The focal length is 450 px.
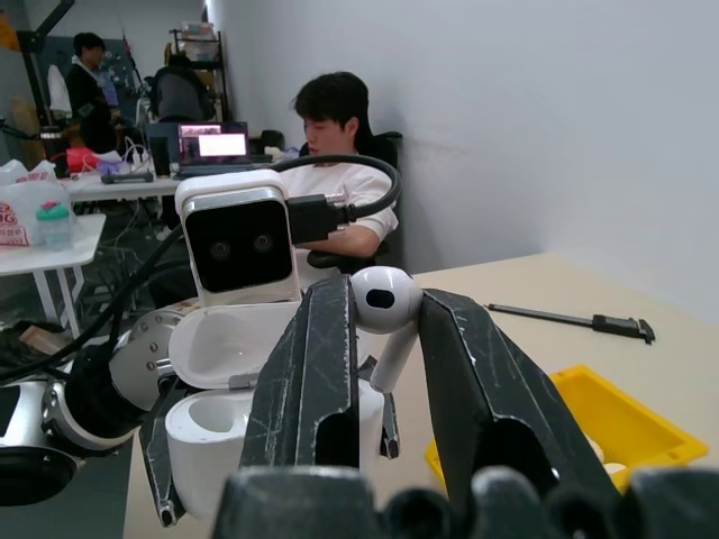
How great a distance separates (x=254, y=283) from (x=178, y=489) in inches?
3.51

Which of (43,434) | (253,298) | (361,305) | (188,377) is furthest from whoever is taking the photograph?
(43,434)

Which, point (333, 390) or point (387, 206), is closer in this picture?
point (333, 390)

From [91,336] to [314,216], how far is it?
175mm

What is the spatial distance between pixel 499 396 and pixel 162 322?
0.772ft

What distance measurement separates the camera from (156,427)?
13.5cm

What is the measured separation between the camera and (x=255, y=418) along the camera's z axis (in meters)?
0.06

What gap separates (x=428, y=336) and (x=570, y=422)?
3.5 centimetres

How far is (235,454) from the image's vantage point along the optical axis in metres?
0.12

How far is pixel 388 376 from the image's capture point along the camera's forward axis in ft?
0.40

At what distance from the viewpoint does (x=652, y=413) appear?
36.9 cm

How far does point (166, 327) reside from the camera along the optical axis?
253 mm

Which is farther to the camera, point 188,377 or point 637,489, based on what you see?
point 188,377

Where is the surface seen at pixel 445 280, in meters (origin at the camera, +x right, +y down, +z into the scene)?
(0.163, 0.018, 0.788)

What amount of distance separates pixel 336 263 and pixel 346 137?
45.5cm

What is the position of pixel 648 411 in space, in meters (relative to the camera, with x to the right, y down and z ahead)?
(0.249, 0.119, 0.372)

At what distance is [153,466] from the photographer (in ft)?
0.40

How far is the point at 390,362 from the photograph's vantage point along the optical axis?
115 mm

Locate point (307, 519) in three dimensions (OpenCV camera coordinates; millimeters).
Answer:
(-4, 24, 43)

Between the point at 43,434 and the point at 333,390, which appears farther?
the point at 43,434

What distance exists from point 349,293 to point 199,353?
84mm

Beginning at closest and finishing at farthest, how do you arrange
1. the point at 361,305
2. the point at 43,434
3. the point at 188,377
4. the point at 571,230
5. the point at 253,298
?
the point at 361,305, the point at 188,377, the point at 253,298, the point at 43,434, the point at 571,230

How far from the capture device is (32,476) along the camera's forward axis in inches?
10.76
